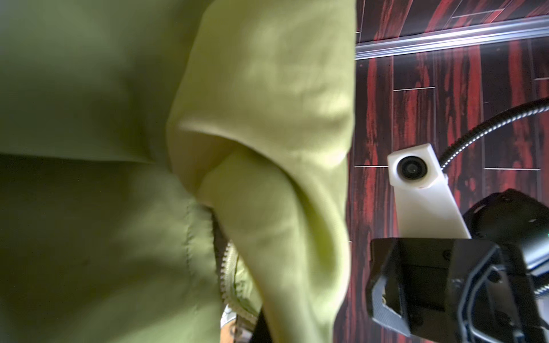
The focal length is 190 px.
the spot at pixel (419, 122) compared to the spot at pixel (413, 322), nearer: The spot at pixel (413, 322).
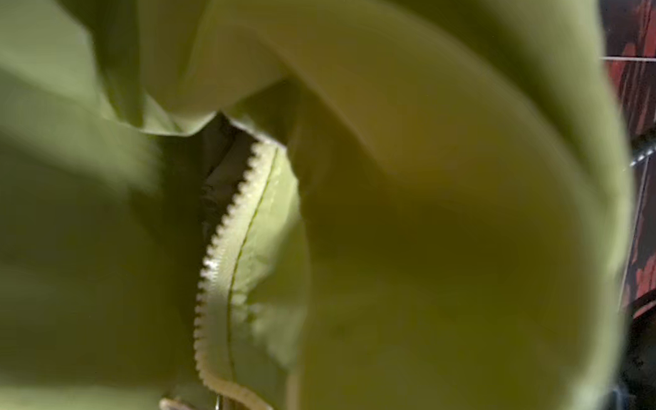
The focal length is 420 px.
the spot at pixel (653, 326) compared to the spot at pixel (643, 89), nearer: The spot at pixel (653, 326).
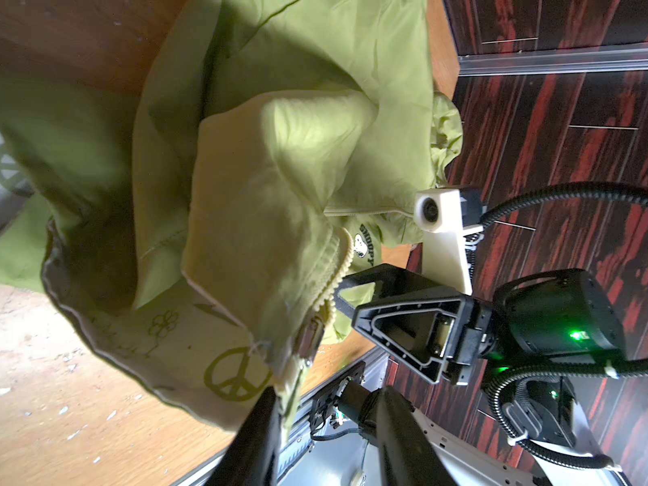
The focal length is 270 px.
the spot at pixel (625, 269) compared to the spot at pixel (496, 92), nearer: The spot at pixel (625, 269).
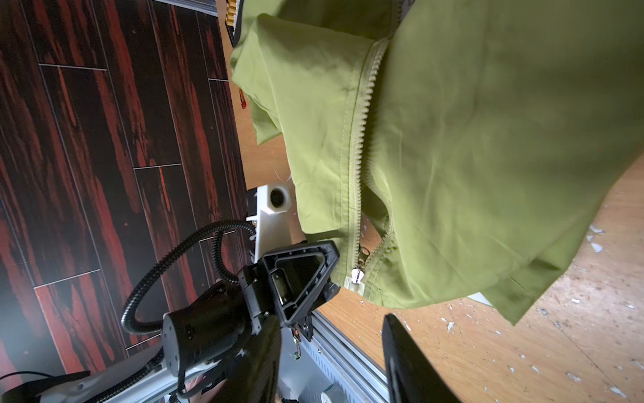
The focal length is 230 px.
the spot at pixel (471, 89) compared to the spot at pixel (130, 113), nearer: The spot at pixel (471, 89).
